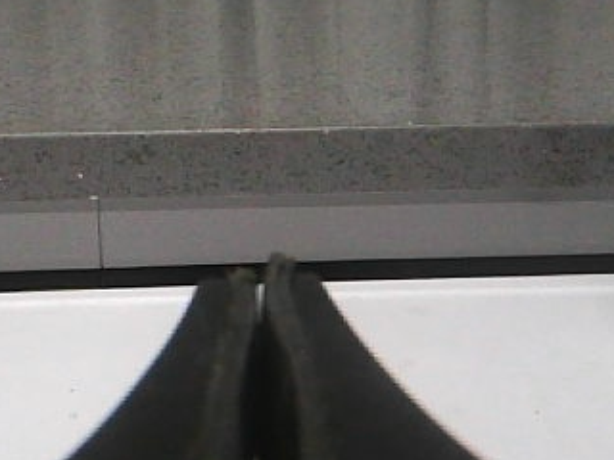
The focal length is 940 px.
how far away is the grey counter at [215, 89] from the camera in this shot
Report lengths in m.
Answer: approx. 0.579 m
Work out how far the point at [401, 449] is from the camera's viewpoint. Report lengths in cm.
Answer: approx. 8.1 cm
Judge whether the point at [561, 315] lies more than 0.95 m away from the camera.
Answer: no
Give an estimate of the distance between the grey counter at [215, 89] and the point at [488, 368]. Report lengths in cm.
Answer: approx. 23.3 cm
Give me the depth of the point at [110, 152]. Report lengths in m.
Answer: approx. 0.507 m
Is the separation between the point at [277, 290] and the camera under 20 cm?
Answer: yes
